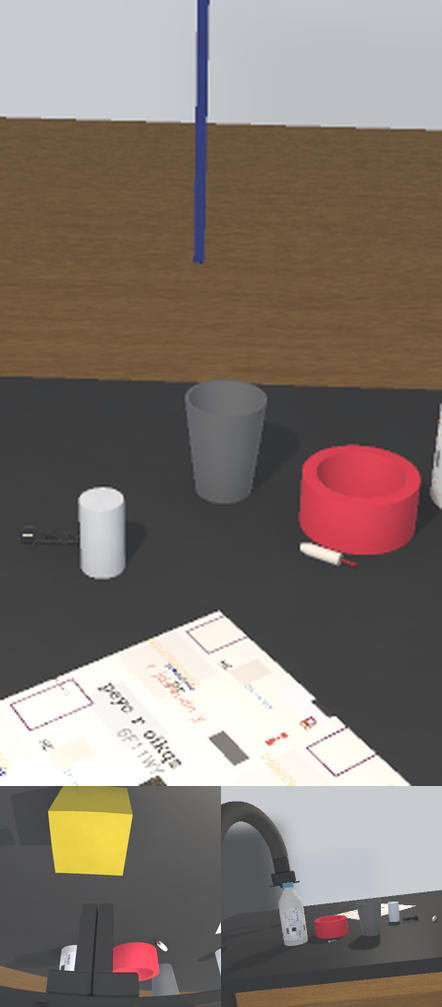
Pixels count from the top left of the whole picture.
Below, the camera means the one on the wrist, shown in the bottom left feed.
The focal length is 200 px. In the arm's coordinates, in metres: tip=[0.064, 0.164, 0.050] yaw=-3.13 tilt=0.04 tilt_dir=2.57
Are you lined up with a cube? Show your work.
Cube: at (90, 829)
Where the gripper would land: (101, 850)
Error right in the picture ≈ -0.007 m
Error up in the picture ≈ 0.018 m
Picture right, in the arm's axes = (cos(yaw), sin(yaw)) = (cos(-3.13), sin(-3.13)) = (-1.000, -0.012)
Picture up, in the arm's axes = (-sin(yaw), cos(yaw)) = (0.012, -1.000)
Move = error right × picture right + error up × picture up = -0.007 × (-1.000, -0.012) + 0.018 × (0.012, -1.000) = (0.007, -0.018) m
Goal = tip + move = (0.064, 0.164) + (0.007, -0.018) = (0.071, 0.146) m
Length of the move = √(0.007² + (-0.018)²) = 0.019 m
Lined up (within 0.02 m)? 0.019 < 0.02, so yes
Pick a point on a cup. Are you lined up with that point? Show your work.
Cup: at (164, 981)
Where the gripper would land: (101, 850)
Error right in the picture ≈ 0.122 m
Error up in the picture ≈ -0.367 m
Picture right, in the arm's axes = (cos(yaw), sin(yaw)) = (cos(-3.13), sin(-3.13)) = (-1.000, -0.012)
Picture up, in the arm's axes = (-sin(yaw), cos(yaw)) = (0.012, -1.000)
Move = error right × picture right + error up × picture up = 0.122 × (-1.000, -0.012) + (-0.367) × (0.012, -1.000) = (-0.126, 0.366) m
Goal = tip + move = (0.064, 0.164) + (-0.126, 0.366) = (-0.062, 0.530) m
Length of the move = √((-0.126)² + 0.366²) = 0.387 m
Lined up (within 0.02 m)? 0.387 ≥ 0.02, so no
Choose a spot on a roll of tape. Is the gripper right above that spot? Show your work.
Roll of tape: at (136, 959)
Where the gripper would land: (101, 850)
Error right in the picture ≈ 0.047 m
Error up in the picture ≈ -0.252 m
Picture right, in the arm's axes = (cos(yaw), sin(yaw)) = (cos(-3.13), sin(-3.13)) = (-1.000, -0.012)
Picture up, in the arm's axes = (-sin(yaw), cos(yaw)) = (0.012, -1.000)
Move = error right × picture right + error up × picture up = 0.047 × (-1.000, -0.012) + (-0.252) × (0.012, -1.000) = (-0.050, 0.251) m
Goal = tip + move = (0.064, 0.164) + (-0.050, 0.251) = (0.014, 0.415) m
Length of the move = √((-0.050)² + 0.251²) = 0.256 m
Lined up (within 0.02 m)? 0.256 ≥ 0.02, so no
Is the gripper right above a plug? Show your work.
Plug: at (161, 945)
Where the gripper would land: (101, 850)
Error right in the picture ≈ 0.098 m
Error up in the picture ≈ -0.254 m
Picture right, in the arm's axes = (cos(yaw), sin(yaw)) = (cos(-3.13), sin(-3.13)) = (-1.000, -0.012)
Picture up, in the arm's axes = (-sin(yaw), cos(yaw)) = (0.012, -1.000)
Move = error right × picture right + error up × picture up = 0.098 × (-1.000, -0.012) + (-0.254) × (0.012, -1.000) = (-0.101, 0.253) m
Goal = tip + move = (0.064, 0.164) + (-0.101, 0.253) = (-0.037, 0.417) m
Length of the move = √((-0.101)² + 0.253²) = 0.272 m
Lined up (within 0.02 m)? 0.272 ≥ 0.02, so no
